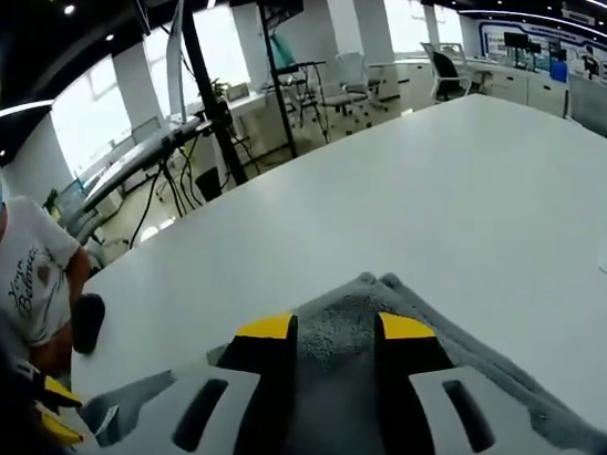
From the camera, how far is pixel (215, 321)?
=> 18.2 cm
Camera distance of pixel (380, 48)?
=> 289.1 cm
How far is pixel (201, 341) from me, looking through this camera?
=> 16.9 cm
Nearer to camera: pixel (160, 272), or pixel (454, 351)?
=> Pixel (454, 351)
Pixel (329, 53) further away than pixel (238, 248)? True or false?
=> True
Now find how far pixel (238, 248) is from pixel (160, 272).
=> 12.1 cm
